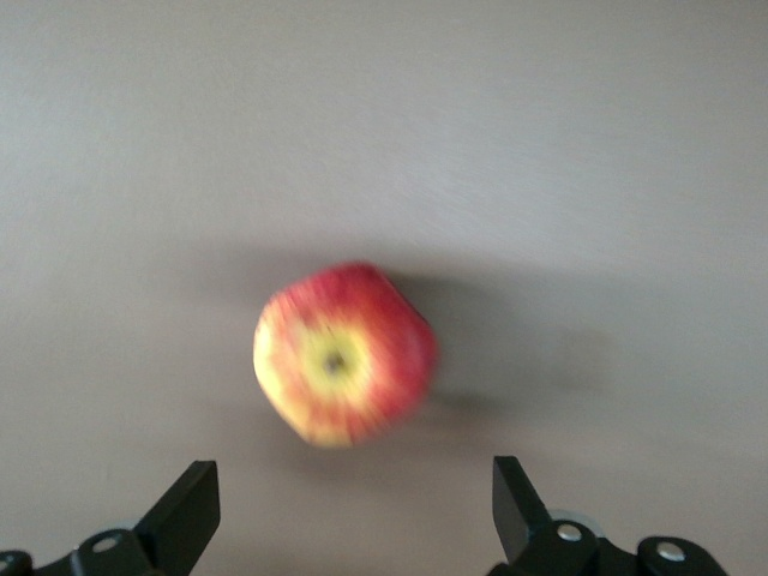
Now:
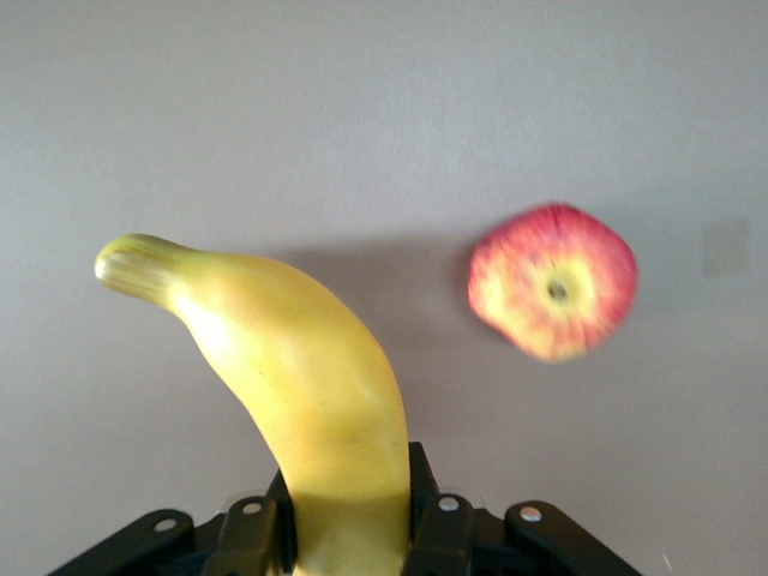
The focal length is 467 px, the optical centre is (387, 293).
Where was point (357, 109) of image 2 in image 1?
[211, 108]
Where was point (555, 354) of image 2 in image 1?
[312, 435]
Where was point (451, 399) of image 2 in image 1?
[251, 447]
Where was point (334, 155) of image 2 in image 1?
[178, 151]
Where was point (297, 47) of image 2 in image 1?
[162, 26]
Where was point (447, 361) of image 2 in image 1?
[253, 405]
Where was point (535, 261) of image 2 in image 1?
[308, 322]
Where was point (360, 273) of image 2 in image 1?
[180, 284]
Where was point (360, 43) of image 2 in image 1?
[229, 39]
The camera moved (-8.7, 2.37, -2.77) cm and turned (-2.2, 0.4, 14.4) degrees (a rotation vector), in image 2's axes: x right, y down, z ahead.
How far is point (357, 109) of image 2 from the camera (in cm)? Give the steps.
In image 1: (211, 108)
Lens distortion: small
Without the rotation = (211, 108) rotated by (2.2, -0.4, -14.4) degrees = (161, 138)
Parallax in x = 161 − 357 = -196 px
Pixels from centre = 161 − 387 = -226 px
Depth = (focal length × move right − pixels from centre × move ahead) ÷ parallax = (467 × (-8.7) − (-226) × (-2.77)) ÷ (-196) = (-4062.9 − 626.02) ÷ (-196) = -4688.92 ÷ (-196) = 23.9 cm
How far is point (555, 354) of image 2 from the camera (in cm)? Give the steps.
In image 1: (312, 435)
Lens distortion: small
Without the rotation = (312, 435) rotated by (2.2, -0.4, -14.4) degrees = (345, 430)
Parallax in x = 345 − 555 = -210 px
Pixels from centre = 345 − 387 = -42 px
Depth = (focal length × move right − pixels from centre × move ahead) ÷ parallax = (467 × (-8.7) − (-42) × (-2.77)) ÷ (-210) = (-4062.9 − 116.34) ÷ (-210) = -4179.24 ÷ (-210) = 19.9 cm
